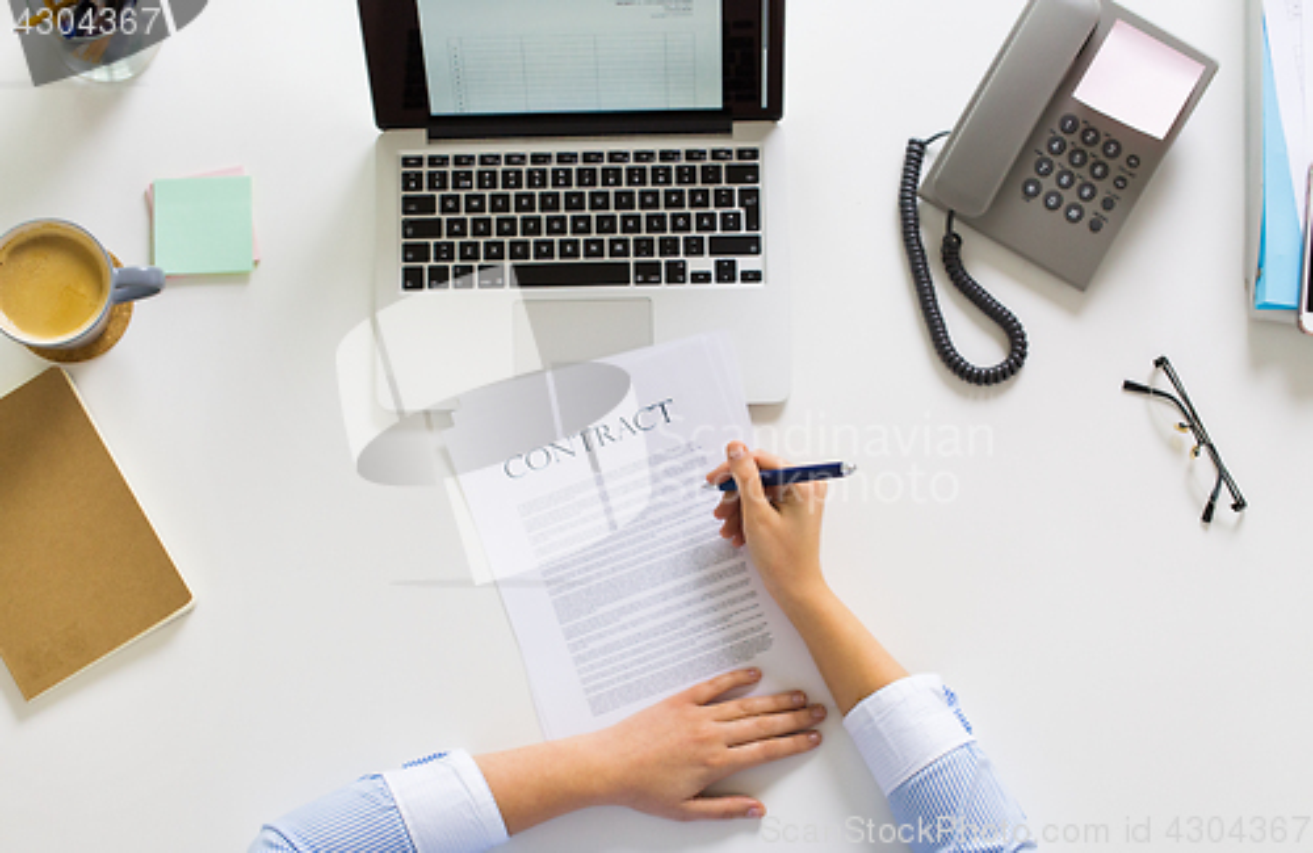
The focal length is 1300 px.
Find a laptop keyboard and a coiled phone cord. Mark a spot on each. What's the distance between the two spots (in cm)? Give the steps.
Laptop keyboard: at (581, 219), depth ≈ 99.9 cm
Coiled phone cord: at (957, 279), depth ≈ 100.8 cm
Gap in the image plane ≈ 29.4 cm
Depth gap = 100.8 - 99.9 = 0.9 cm
Straight-line distance = √(gap in the image plane² + depth gap²) = √(29.4² + 0.9²) = 29.4 cm
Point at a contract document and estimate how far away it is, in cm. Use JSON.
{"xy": [621, 531], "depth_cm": 99.1}
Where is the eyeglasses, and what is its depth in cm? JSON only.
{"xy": [1193, 429], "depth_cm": 99.4}
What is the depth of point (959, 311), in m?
1.013
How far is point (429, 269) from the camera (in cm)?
99.6
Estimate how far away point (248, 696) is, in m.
0.979
